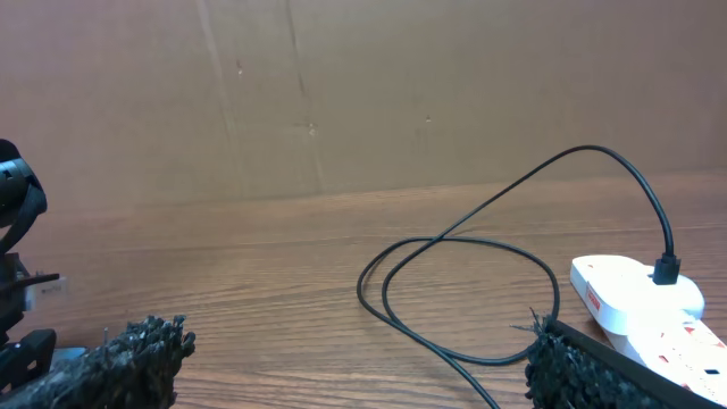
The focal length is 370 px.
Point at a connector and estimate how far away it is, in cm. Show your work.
Position in the image: (667, 266)
Edges: (664, 284), (668, 255)
Size in the image = √((668 - 664)² + (284 - 255)²) = 29 px
Actual size ≈ 2.4 cm
Distance from the camera = focal length · actual size / size in the image = 370 · 2.4 / 29 = 30.6 cm
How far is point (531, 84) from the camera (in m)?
0.524
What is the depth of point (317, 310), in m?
0.378
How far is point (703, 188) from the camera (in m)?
0.483
